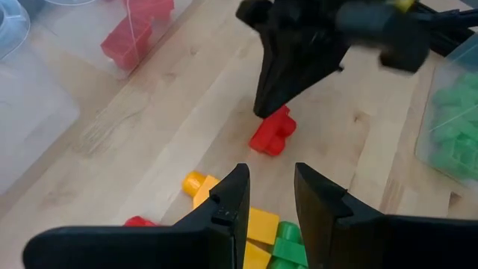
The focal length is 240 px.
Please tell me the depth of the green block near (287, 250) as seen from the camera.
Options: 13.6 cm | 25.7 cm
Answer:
25.7 cm
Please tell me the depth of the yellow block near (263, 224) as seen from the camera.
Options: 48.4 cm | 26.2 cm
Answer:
26.2 cm
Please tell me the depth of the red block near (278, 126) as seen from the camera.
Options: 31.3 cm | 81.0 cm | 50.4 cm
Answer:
31.3 cm
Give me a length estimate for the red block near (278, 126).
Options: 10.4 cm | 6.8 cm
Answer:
6.8 cm
